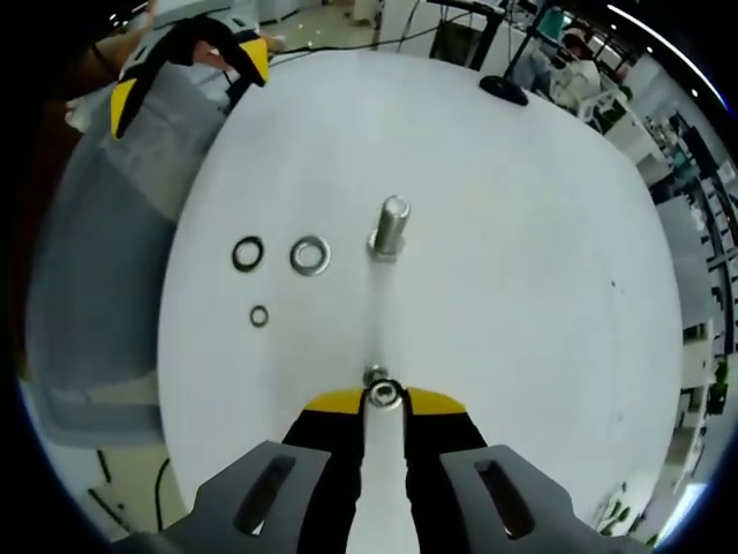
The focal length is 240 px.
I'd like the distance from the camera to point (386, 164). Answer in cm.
24.1cm.
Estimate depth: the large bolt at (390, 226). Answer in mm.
165mm.
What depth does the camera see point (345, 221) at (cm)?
21.8cm.
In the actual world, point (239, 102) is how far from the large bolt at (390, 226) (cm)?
34.7cm.
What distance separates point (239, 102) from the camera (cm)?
26.0cm.
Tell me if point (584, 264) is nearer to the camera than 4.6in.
No.
